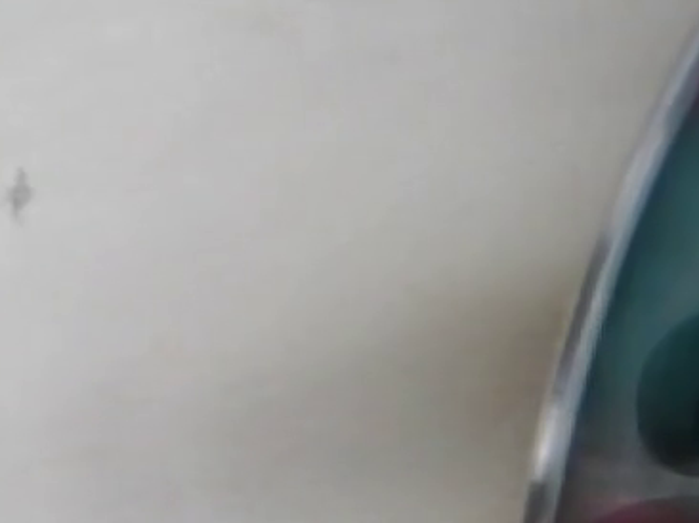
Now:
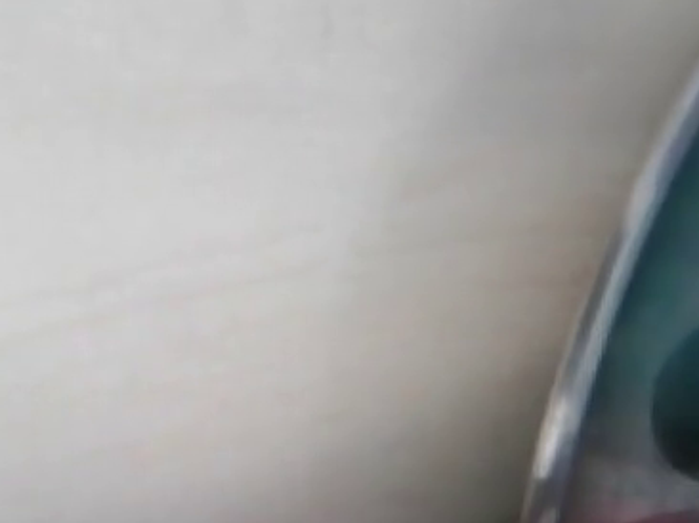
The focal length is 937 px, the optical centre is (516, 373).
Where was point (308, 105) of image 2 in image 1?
out of view
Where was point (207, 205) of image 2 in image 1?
out of view
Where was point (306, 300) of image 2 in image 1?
out of view
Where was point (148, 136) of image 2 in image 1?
out of view
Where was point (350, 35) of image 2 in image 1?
out of view
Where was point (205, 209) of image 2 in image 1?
out of view
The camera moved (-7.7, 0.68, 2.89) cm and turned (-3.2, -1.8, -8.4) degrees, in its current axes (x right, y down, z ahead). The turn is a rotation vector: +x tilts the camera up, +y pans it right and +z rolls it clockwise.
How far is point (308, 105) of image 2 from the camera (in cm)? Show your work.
Match in image 1: out of view, so can't triangulate
Depth ~ 11.6 cm
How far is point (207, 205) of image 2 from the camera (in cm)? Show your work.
Match in image 1: out of view, so can't triangulate
Depth ~ 11.4 cm
